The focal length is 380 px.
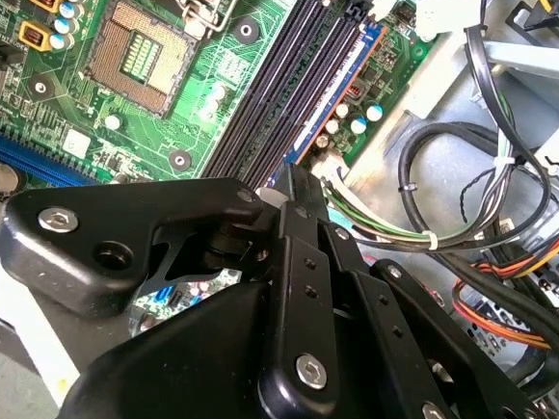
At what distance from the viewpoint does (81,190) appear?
79 millimetres

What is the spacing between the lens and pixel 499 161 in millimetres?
173

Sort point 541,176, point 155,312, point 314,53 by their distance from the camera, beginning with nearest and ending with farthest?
point 541,176, point 314,53, point 155,312

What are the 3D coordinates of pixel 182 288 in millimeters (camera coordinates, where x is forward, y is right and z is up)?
(242, -61, -50)

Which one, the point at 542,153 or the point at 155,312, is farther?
the point at 155,312

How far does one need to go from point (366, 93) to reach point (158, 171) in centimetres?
11.8

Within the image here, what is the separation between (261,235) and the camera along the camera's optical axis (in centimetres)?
11.3

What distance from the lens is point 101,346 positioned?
0.065 meters

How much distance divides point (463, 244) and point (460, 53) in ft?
0.308

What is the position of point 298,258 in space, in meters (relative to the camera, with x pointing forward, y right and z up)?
(0.093, 0.005, -0.012)

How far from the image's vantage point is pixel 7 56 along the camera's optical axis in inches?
7.10

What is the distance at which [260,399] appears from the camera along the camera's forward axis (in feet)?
0.207

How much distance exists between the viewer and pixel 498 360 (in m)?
0.243

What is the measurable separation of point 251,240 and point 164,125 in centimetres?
11.2

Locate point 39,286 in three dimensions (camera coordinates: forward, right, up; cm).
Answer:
(6.6, -4.1, -1.3)

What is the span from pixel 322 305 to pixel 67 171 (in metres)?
0.177

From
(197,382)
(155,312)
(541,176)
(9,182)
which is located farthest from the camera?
(155,312)

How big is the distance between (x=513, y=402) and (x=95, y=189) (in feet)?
0.336

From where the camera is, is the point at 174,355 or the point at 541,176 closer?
the point at 174,355

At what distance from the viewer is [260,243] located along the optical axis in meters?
0.113

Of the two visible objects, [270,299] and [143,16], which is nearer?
[270,299]

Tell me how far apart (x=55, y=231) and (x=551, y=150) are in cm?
18.4

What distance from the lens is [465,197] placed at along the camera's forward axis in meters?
0.223
